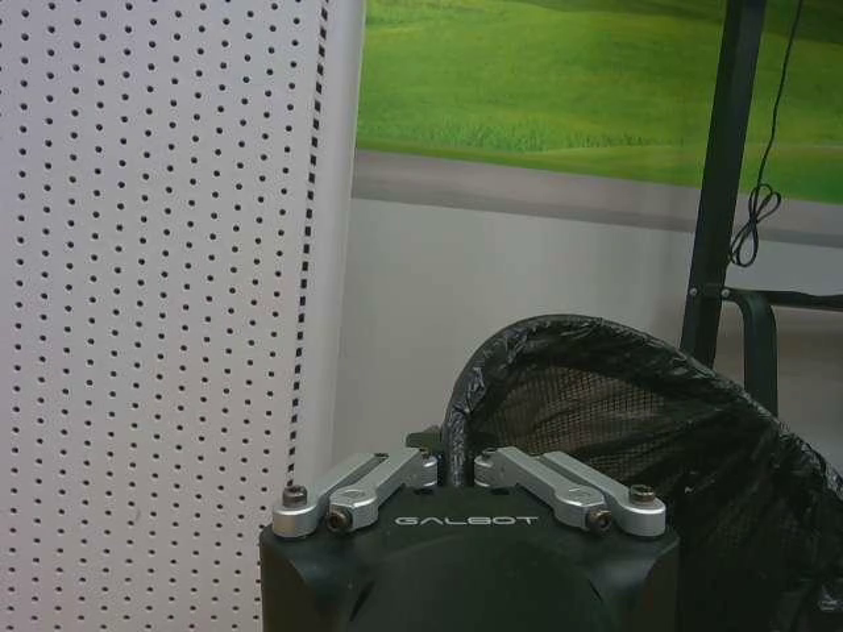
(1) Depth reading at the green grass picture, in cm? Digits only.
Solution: 94.3
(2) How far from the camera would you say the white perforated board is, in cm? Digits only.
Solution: 38.3
